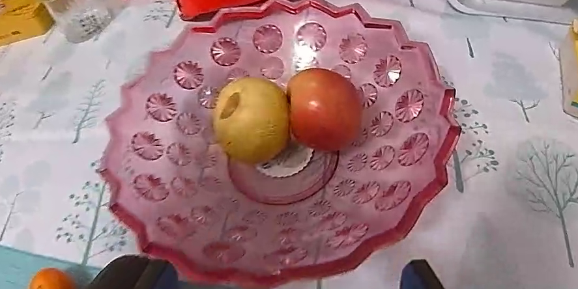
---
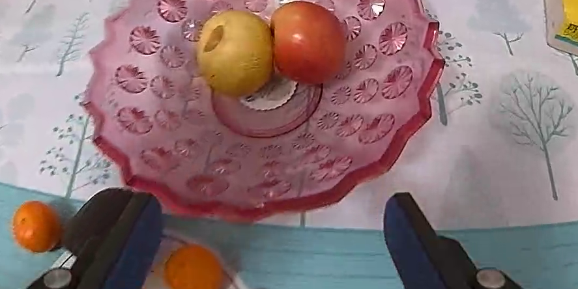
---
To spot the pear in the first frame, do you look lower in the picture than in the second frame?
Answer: Yes.
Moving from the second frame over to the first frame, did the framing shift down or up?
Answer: Up.
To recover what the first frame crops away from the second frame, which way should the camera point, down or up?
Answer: Down.
